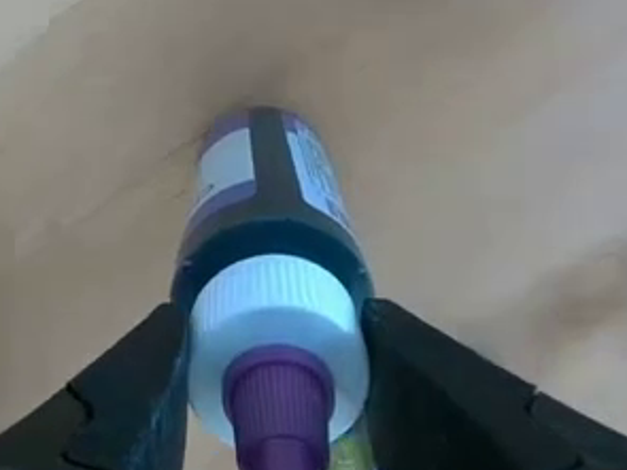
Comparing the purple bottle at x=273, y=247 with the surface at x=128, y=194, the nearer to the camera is the purple bottle at x=273, y=247.
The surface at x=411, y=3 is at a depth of 18.0 centimeters.
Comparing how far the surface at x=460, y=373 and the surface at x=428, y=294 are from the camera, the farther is the surface at x=428, y=294.
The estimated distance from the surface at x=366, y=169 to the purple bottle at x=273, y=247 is 9.6 centimeters.
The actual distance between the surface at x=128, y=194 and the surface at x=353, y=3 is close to 7.9 centimeters.
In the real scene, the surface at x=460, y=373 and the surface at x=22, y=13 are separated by 14.3 centimeters, point to point.
